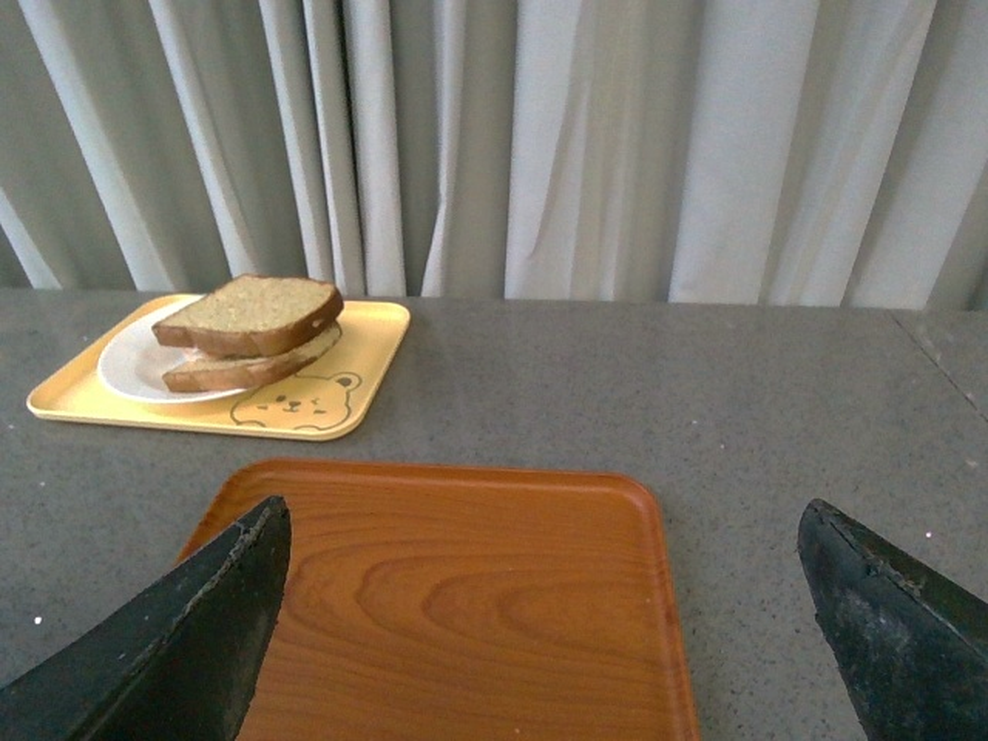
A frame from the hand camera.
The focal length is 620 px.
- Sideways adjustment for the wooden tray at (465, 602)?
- Left: 2.6 centimetres.
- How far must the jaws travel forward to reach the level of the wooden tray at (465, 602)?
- ~17.5 centimetres.
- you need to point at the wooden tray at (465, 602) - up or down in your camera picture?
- Down.
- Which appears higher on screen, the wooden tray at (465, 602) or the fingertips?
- The fingertips.
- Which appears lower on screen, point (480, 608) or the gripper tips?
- Point (480, 608).
